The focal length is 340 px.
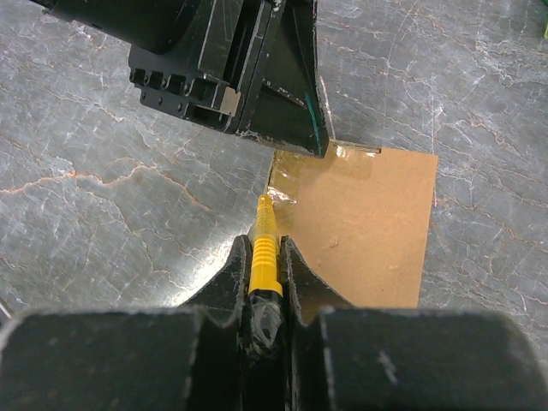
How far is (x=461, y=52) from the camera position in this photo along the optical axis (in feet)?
0.910

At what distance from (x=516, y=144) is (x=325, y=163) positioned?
0.544 ft

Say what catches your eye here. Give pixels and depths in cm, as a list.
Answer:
- yellow cutter (264, 221): 14.8 cm
- box (368, 230): 20.5 cm

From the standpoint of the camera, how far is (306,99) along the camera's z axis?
0.170m

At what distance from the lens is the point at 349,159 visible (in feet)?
0.699

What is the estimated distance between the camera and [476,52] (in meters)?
0.276

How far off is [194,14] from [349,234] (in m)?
0.143

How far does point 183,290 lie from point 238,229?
0.067 m

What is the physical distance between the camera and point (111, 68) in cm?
31.8

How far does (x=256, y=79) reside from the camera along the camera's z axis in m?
0.129

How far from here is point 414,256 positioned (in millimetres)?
199

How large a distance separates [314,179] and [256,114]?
7.5 centimetres

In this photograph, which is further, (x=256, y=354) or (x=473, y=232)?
(x=473, y=232)

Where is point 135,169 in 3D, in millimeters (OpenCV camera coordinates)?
(-122, -32, 297)

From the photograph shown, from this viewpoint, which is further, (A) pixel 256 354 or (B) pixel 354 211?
(B) pixel 354 211

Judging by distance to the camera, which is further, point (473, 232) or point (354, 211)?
point (473, 232)

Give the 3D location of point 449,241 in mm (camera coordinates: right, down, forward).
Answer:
(136, 28, 255)

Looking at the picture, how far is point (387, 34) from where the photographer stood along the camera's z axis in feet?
0.944
